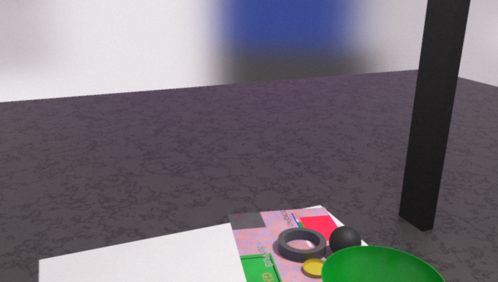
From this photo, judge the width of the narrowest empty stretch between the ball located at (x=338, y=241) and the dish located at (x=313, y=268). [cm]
around 2.8 cm
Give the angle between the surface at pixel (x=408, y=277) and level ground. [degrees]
around 59°
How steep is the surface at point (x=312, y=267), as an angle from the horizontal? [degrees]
around 0°
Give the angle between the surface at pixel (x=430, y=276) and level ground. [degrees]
around 69°
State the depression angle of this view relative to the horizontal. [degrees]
around 20°
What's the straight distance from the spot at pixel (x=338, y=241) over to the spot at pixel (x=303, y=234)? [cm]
around 10.8 cm
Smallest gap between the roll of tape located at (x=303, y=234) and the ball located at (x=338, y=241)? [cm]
around 0.6 cm
